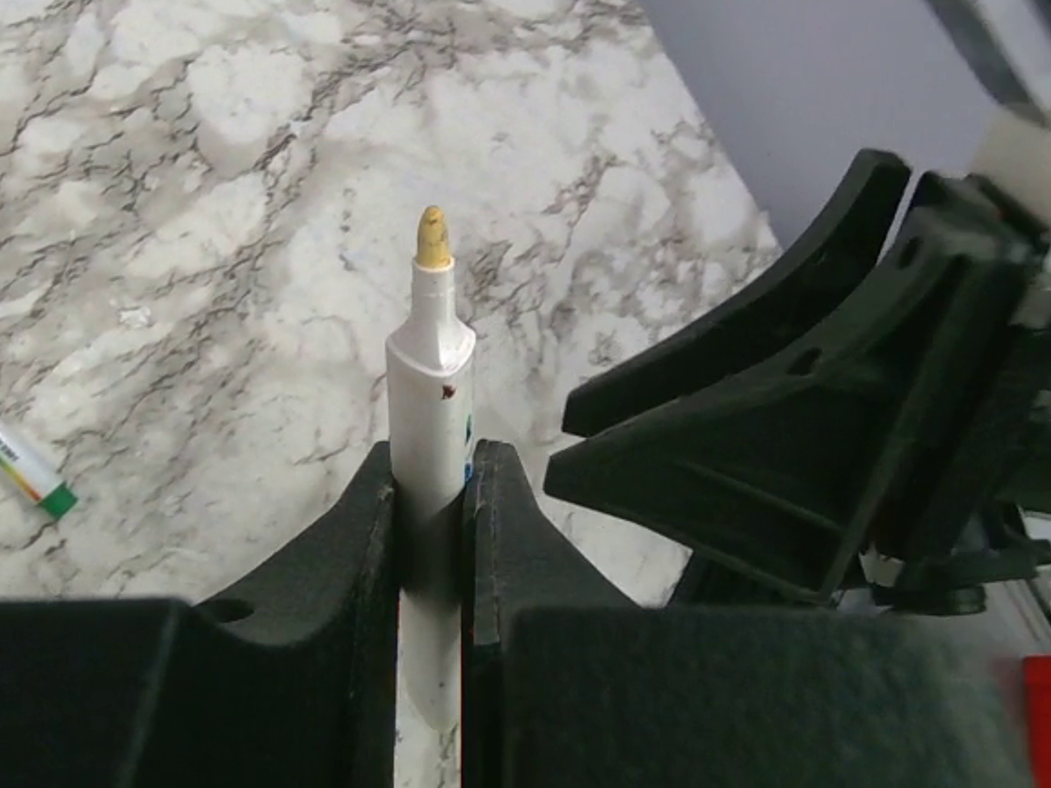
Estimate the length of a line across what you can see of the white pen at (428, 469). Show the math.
True size ≈ 1.2 cm
Edges: (392, 469), (471, 469)
Size in pixels = 471 - 392 = 79 px
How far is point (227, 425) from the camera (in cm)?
29.2
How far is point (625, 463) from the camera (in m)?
0.22
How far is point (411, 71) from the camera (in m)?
0.42
